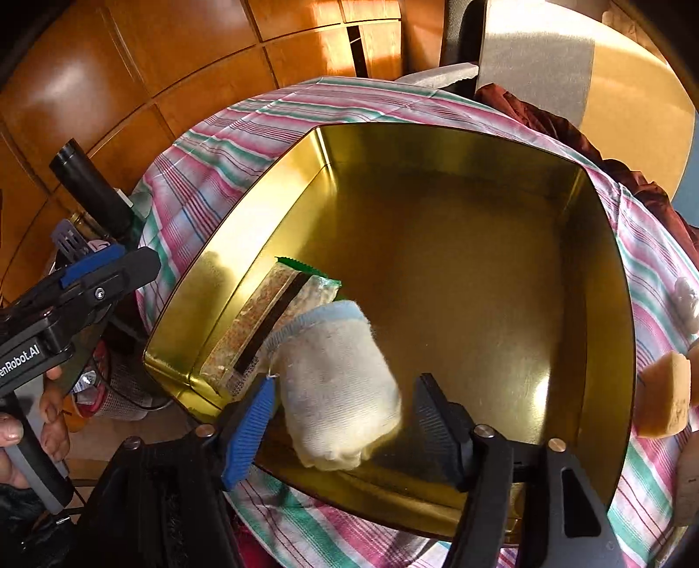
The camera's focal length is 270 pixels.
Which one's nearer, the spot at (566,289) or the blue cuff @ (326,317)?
blue cuff @ (326,317)
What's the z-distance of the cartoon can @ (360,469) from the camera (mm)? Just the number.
not in this picture
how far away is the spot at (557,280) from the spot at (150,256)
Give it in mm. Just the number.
263
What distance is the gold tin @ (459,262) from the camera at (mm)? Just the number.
180
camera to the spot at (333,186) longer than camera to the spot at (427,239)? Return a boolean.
true
